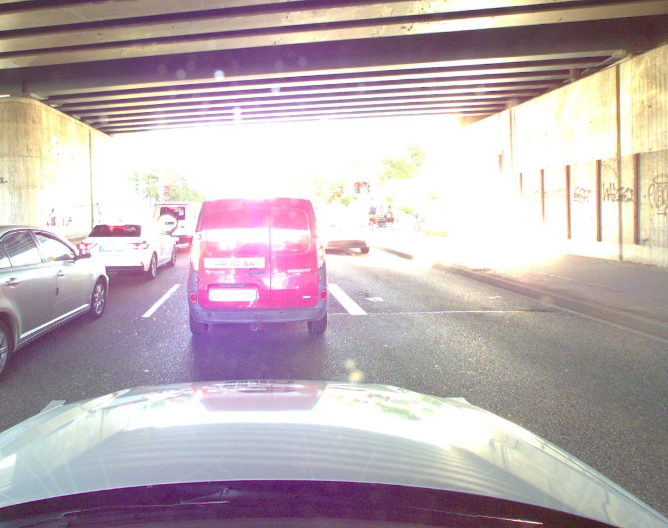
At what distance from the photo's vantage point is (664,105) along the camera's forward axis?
1024cm

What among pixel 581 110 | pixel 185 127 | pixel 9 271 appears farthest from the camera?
pixel 185 127

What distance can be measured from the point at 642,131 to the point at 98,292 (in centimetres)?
1166

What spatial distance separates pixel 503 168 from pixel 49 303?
15139mm

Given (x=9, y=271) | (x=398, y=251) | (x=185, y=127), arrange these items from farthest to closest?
(x=185, y=127), (x=398, y=251), (x=9, y=271)

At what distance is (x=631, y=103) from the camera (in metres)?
11.0

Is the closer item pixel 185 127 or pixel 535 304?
pixel 535 304

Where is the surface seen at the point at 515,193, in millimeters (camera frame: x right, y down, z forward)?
(5773, -2390, 15672)

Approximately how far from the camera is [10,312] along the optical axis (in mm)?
3815

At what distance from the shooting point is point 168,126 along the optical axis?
1727 centimetres

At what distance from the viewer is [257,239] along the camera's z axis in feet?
16.8

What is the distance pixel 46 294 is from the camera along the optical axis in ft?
14.5

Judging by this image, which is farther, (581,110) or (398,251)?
(398,251)

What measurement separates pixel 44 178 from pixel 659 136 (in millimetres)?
15343

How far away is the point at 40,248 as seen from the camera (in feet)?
15.0

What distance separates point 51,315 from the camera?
181 inches

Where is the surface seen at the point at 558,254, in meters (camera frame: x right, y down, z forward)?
(5.87, -0.36, 13.32)

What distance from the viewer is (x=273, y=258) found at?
16.9 feet

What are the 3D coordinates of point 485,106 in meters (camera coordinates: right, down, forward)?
(5.54, -5.97, 17.45)

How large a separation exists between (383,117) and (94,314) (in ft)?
49.4

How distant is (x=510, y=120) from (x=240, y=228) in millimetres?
13162

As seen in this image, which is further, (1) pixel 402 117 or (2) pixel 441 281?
(1) pixel 402 117

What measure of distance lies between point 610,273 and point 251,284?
7821 millimetres
